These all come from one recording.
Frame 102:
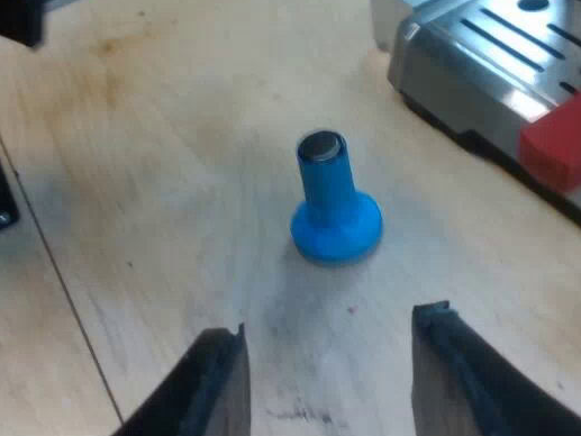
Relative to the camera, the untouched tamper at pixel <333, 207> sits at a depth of 0.352m.
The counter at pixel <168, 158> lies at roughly 0.454m from the camera.
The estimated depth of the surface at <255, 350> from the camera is 0.346m.
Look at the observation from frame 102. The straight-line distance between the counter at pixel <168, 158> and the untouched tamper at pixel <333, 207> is 0.148m.
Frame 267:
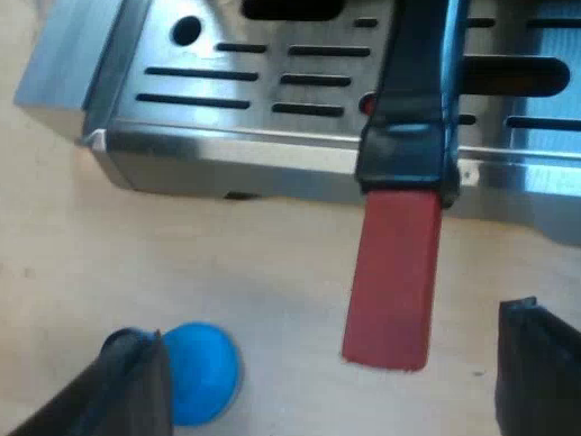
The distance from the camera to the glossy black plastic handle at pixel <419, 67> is 0.189m.
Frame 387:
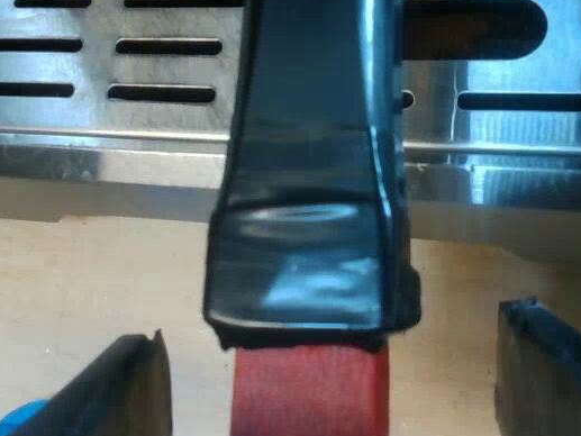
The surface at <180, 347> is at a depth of 0.257m.
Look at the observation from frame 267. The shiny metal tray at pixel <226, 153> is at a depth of 0.332m.
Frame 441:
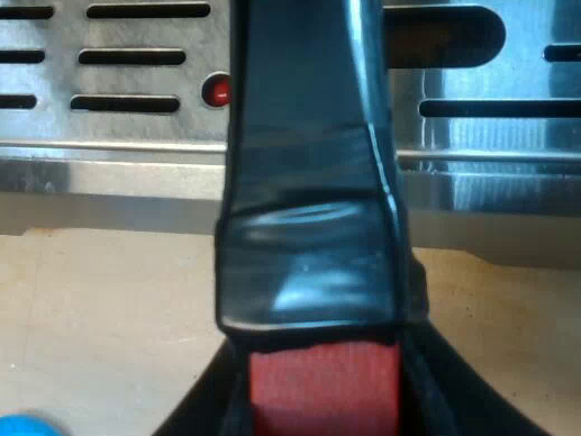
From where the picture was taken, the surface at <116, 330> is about 0.261m away.
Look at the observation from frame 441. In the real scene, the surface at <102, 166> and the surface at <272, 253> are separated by 0.133m, point to point.
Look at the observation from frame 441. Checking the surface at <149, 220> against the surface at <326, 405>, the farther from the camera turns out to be the surface at <149, 220>.
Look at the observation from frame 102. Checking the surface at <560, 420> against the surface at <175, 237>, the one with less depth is the surface at <560, 420>.
